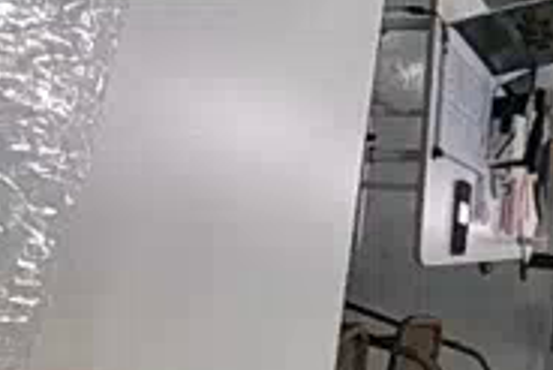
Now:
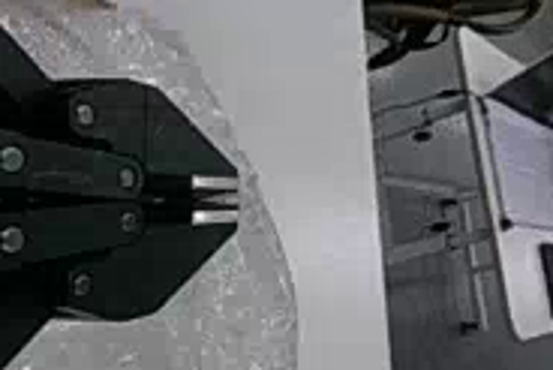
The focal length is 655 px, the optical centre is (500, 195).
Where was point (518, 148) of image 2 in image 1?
[462, 83]
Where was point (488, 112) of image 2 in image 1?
[448, 41]
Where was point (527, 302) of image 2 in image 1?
[435, 231]
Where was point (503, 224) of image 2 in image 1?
[434, 151]
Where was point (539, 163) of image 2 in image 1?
[474, 103]
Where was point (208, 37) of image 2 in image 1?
out of view
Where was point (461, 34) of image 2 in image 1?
out of view
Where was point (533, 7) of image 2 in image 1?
out of view
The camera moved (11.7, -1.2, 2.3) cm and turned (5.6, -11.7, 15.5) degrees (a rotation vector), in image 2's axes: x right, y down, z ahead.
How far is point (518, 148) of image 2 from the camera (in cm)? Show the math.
In image 1: (462, 83)
Lens distortion: small
With the camera's turn undone = (462, 83) rotated by (-5.6, 11.7, -15.5) degrees = (575, 143)
Parallax in x = 575 - 518 = 57 px
Pixels from centre = 575 - 500 = 75 px
Depth = (focal length * move right - pixels from centre * move ahead) / parallax = (655 * 11.7 - 75 * 2.3) / 57 = (7663.5 - 172.5) / 57 = 7491 / 57 = 131.4 cm
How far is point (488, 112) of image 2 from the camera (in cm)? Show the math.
In image 1: (448, 41)
Lens distortion: small
With the camera's turn undone = (448, 41) rotated by (-5.6, 11.7, -15.5) degrees = (550, 108)
Parallax in x = 550 - 488 = 62 px
Pixels from centre = 550 - 500 = 50 px
Depth = (focal length * move right - pixels from centre * move ahead) / parallax = (655 * 11.7 - 50 * 2.3) / 62 = (7663.5 - 115) / 62 = 7548.5 / 62 = 121.8 cm
